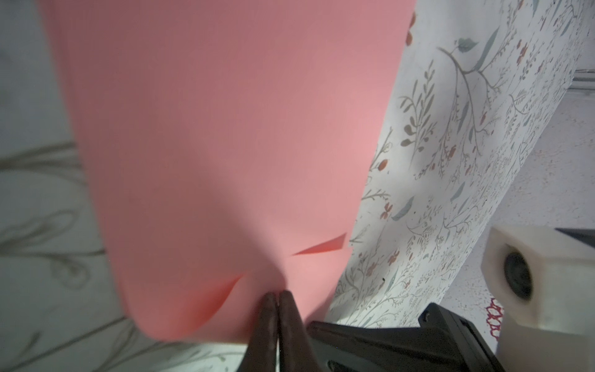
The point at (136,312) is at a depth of 6.0cm.
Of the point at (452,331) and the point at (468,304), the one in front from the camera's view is the point at (452,331).
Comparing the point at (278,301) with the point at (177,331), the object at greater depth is the point at (278,301).
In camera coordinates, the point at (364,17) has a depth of 6.9cm.
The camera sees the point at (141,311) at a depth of 6.1cm.
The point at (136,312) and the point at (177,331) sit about 1.8cm from each other.
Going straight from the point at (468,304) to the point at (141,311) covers 78.9cm.
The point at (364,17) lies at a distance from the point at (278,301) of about 10.9cm.
